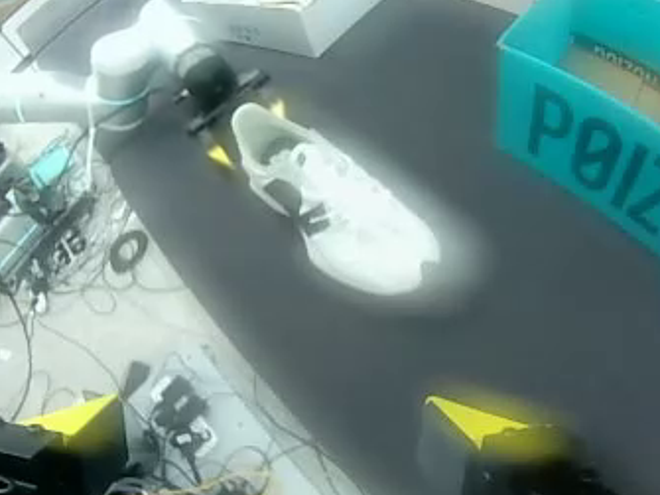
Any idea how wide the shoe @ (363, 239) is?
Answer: 93 millimeters
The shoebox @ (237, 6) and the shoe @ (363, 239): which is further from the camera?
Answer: the shoebox
